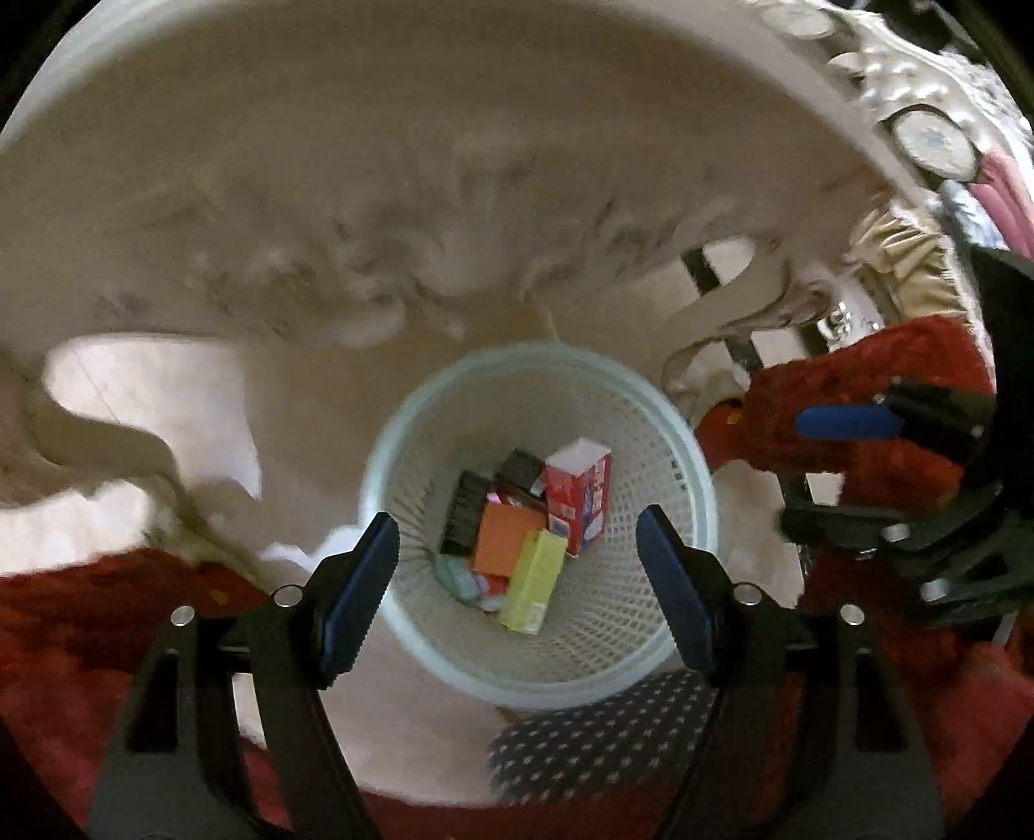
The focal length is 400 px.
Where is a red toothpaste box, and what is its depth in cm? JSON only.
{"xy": [578, 495], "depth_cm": 34.2}
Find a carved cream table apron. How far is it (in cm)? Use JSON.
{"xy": [387, 245], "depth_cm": 15.4}
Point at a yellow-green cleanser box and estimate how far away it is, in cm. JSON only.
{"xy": [532, 581], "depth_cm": 33.4}
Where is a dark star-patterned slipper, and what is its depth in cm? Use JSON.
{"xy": [594, 743], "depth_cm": 21.9}
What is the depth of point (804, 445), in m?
0.348
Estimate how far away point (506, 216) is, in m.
0.158
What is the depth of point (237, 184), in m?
0.096
